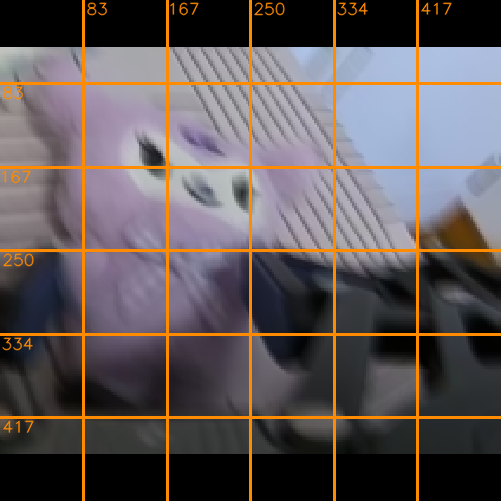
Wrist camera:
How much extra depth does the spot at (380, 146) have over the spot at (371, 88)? 18.1 centimetres, approximately.
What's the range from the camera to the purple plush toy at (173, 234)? 15.5 centimetres.
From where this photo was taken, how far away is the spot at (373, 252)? Its depth is about 26.4 centimetres.
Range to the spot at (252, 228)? It's roughly 17.4 centimetres from the lens.
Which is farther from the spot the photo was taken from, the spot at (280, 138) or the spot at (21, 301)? The spot at (280, 138) is the farther one.
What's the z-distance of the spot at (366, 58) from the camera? It's about 65.7 centimetres away.
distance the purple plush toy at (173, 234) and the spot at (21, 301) It comes to 5.6 centimetres.
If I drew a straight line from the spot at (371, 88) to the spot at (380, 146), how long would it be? The distance is about 19.3 centimetres.
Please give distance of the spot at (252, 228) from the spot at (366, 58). Roughly 55.1 centimetres in a straight line.
